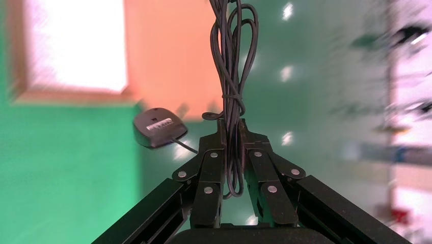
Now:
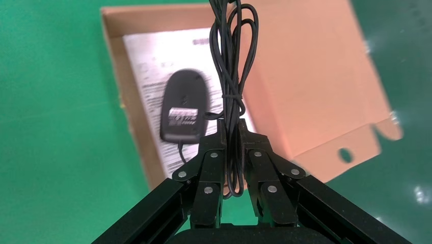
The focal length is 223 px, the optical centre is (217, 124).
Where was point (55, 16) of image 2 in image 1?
out of view
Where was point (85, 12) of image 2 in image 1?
out of view
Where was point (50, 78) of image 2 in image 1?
out of view
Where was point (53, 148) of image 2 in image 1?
out of view
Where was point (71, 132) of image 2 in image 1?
out of view
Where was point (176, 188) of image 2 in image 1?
on the gripper
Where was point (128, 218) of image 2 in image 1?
on the gripper
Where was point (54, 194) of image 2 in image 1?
out of view
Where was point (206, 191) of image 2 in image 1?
on the gripper
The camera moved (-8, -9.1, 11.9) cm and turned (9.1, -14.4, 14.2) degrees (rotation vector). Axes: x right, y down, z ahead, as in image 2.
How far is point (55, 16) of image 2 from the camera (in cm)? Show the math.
In image 1: out of view, so can't triangulate
Depth by eye ≈ 29.0 cm
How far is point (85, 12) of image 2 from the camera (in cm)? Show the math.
In image 1: out of view, so can't triangulate
Depth by eye ≈ 30.7 cm
